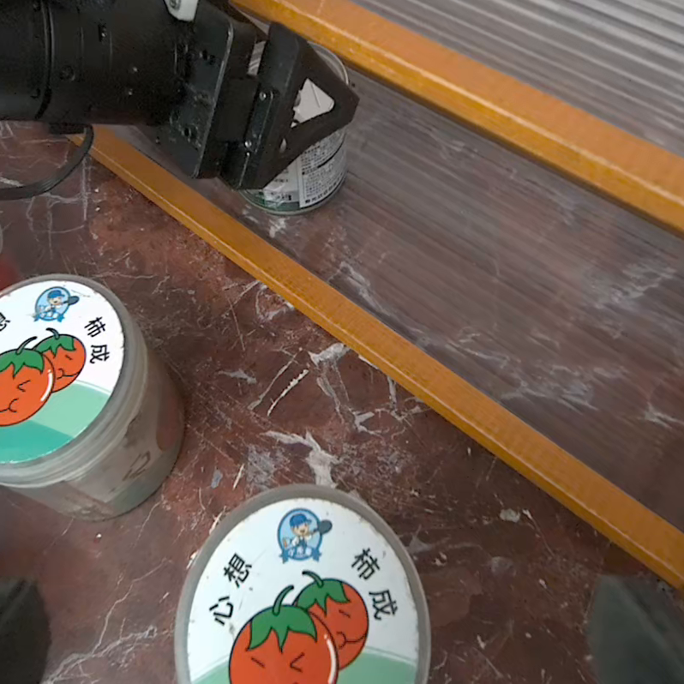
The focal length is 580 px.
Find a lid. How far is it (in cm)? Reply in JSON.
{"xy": [303, 629], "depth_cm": 18.8}
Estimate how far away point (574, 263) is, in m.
0.346
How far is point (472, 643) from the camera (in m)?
0.256
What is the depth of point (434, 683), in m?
0.250
